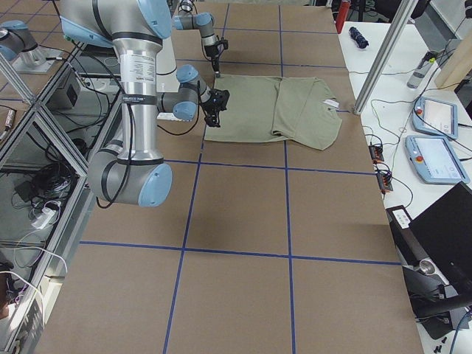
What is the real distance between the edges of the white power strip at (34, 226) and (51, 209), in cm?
16.0
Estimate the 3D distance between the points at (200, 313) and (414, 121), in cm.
148.5
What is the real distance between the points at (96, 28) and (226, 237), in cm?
77.4
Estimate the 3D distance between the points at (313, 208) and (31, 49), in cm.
187.3
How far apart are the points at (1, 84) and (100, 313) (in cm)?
153.4
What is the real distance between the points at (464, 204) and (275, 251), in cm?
59.6
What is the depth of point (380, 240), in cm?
104.0
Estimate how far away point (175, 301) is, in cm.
91.8
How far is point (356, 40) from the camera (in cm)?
201.1
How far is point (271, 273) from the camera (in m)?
0.97
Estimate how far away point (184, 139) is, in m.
1.34
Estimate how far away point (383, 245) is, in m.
1.03
